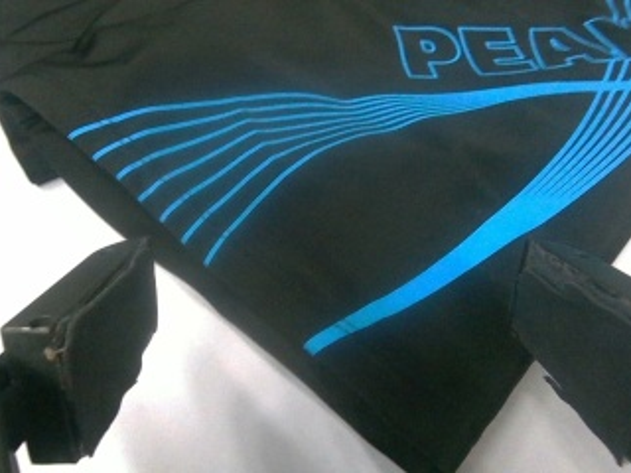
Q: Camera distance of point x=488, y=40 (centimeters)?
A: 21.3 cm
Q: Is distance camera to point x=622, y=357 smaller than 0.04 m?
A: no
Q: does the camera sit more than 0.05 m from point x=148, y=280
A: yes
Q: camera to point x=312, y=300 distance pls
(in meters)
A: 0.124 m
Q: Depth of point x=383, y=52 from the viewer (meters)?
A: 0.202 m
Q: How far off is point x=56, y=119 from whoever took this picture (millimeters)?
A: 167 mm
